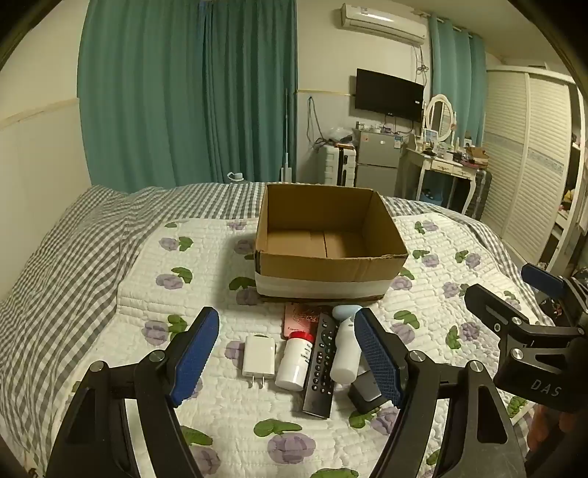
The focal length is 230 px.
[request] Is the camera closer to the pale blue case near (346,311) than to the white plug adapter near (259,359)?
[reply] No
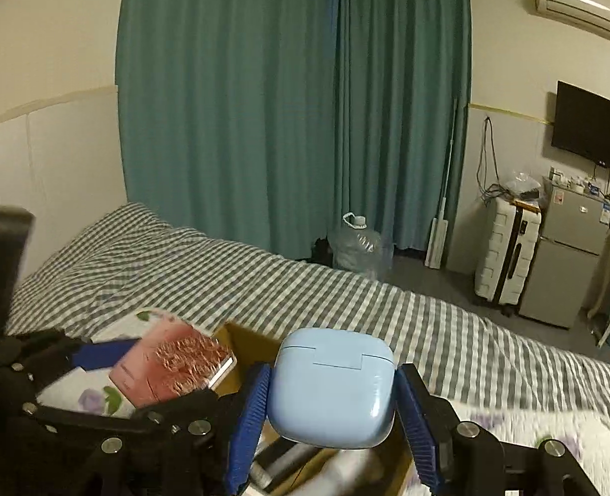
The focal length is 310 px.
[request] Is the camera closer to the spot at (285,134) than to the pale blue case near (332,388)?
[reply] No
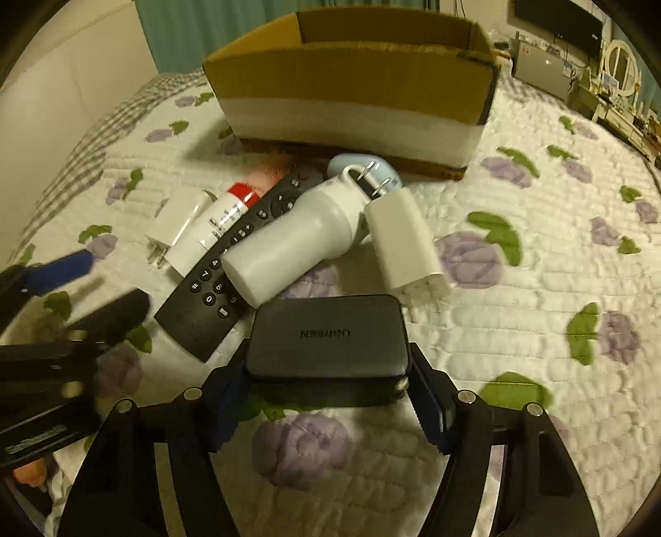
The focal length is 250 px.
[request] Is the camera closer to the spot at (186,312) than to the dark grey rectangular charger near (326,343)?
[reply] No
